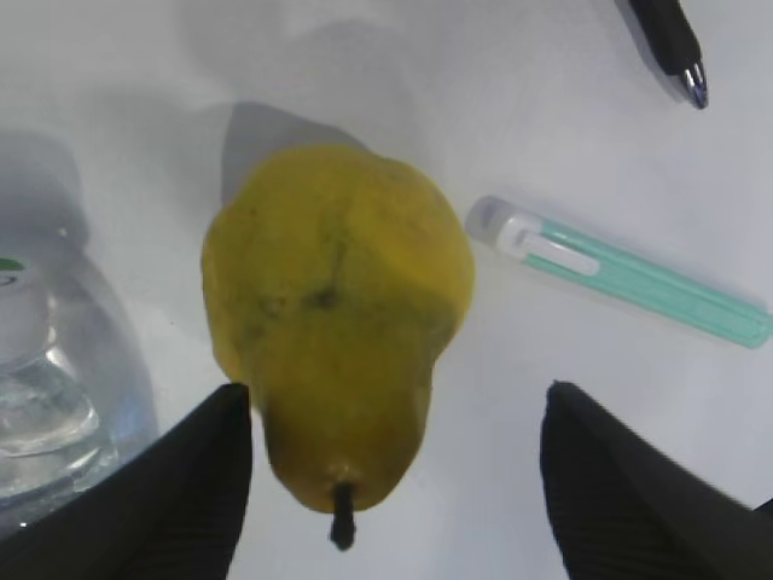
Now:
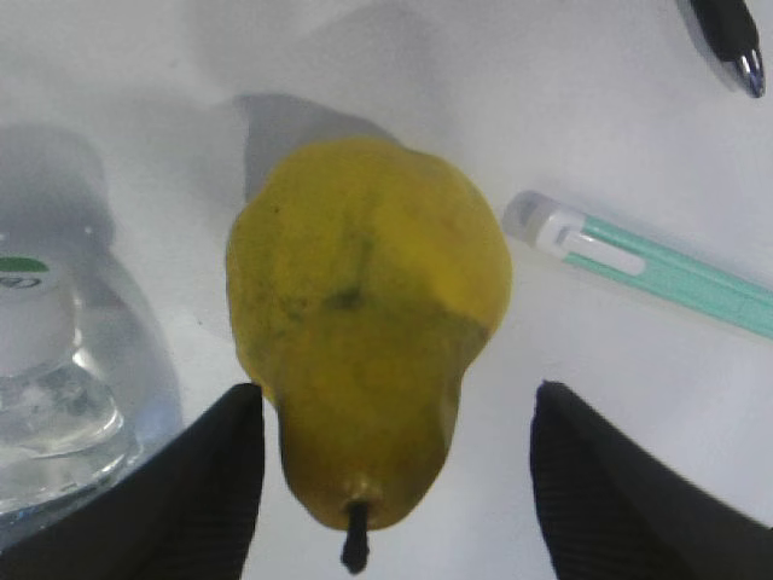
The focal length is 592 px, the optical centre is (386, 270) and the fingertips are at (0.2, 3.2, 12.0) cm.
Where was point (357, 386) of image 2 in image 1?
[335, 378]
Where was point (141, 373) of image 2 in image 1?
[115, 373]
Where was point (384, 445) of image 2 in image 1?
[364, 430]
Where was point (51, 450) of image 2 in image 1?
[23, 449]
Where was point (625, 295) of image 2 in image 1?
[580, 294]
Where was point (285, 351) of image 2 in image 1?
[264, 347]
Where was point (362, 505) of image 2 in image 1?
[347, 487]
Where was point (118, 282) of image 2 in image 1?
[92, 282]
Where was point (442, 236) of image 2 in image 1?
[411, 238]
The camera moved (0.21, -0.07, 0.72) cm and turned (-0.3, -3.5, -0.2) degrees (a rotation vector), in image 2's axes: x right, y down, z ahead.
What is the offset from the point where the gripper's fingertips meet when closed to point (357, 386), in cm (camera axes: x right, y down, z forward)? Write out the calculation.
In image 1: (335, 378)
Lens distortion: small
Without the rotation = (335, 378) rotated by (0.3, 3.5, 0.2) degrees = (371, 374)
Parallax in x = 371 - 357 = 14 px
Pixels from centre = 371 - 386 = -15 px
Depth = (focal length * move right - pixels from centre * move ahead) / parallax = (592 * 0.21 - (-15) * 0.72) / 14 = (124.32 - (-10.8)) / 14 = 135.12 / 14 = 9.7 cm
Right of the camera = (x - centre x) * depth / focal length = (357 - 386) * 9.7 / 592 = -0.5 cm
Down from the camera = (y - centre y) * depth / focal length = (386 - 270) * 9.7 / 592 = 1.9 cm
Offset = (right, down, depth) - fingertips = (-0.5, 1.9, 9.7) - (0.2, 3.2, 12.0) = (-0.7, -1.3, -2.3) cm
Between the fingers? no
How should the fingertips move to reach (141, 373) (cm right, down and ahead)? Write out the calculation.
In image 1: (115, 373)
Lens distortion: small
Without the rotation = (115, 373) rotated by (0.3, 3.5, 0.2) degrees = (157, 366)
Parallax in x = 157 - 141 = 16 px
Pixels from centre = 157 - 386 = -229 px
Depth = (focal length * move right - pixels from centre * move ahead) / parallax = (592 * 0.21 - (-229) * 0.72) / 16 = (124.32 - (-164.88)) / 16 = 289.2 / 16 = 18.1 cm
Right of the camera = (x - centre x) * depth / focal length = (141 - 386) * 18.1 / 592 = -7.5 cm
Down from the camera = (y - centre y) * depth / focal length = (373 - 270) * 18.1 / 592 = 3.1 cm
Offset = (right, down, depth) - fingertips = (-7.5, 3.1, 18.1) - (0.2, 3.2, 12.0) = (-7.7, -0.1, 6.1) cm
Between the fingers? no
